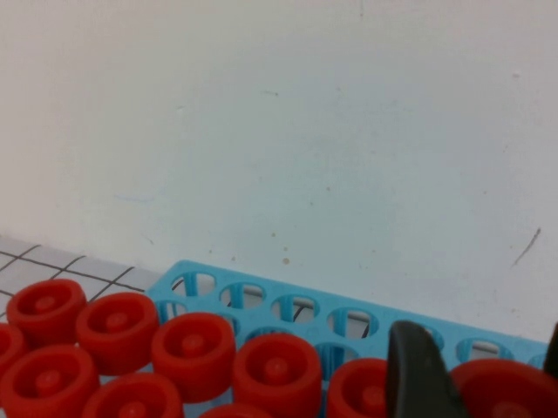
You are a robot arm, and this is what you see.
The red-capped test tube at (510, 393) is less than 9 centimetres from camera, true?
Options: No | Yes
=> No
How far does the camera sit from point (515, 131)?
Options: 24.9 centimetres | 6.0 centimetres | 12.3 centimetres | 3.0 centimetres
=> 24.9 centimetres
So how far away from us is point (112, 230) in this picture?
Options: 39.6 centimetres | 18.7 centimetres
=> 39.6 centimetres
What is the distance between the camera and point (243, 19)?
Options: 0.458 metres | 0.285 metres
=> 0.285 metres
